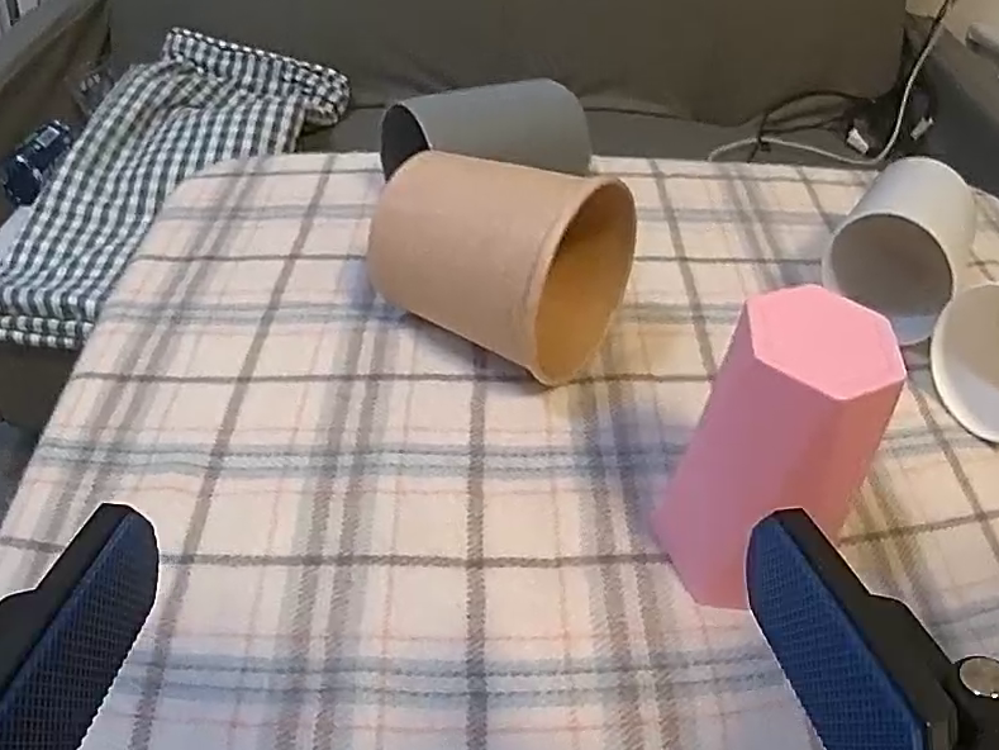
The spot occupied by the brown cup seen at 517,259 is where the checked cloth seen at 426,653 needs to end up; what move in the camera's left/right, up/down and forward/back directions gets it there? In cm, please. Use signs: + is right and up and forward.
3.2, 12.4, 5.8
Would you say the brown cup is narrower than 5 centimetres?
Nope
